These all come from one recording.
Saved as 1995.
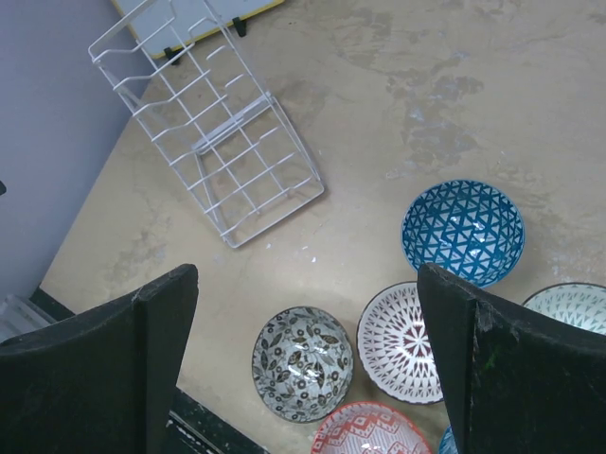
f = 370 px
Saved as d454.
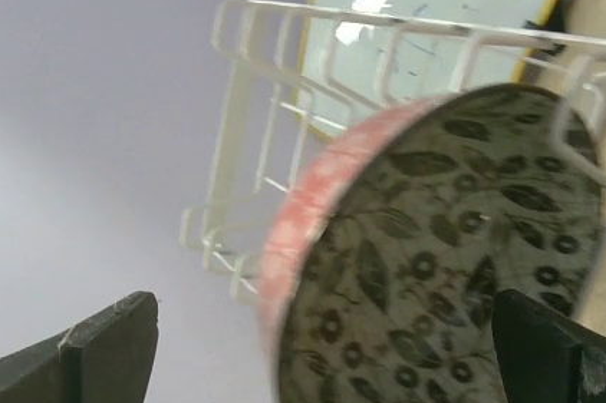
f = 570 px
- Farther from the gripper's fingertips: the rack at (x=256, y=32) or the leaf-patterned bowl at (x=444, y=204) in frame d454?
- The rack.
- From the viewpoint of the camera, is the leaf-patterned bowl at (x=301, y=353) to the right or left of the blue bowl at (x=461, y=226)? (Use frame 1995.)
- Left.
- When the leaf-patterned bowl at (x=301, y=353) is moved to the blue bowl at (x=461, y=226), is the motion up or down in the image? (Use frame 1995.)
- Up.
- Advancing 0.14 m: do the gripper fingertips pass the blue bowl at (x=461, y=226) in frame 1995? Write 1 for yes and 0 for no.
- 0
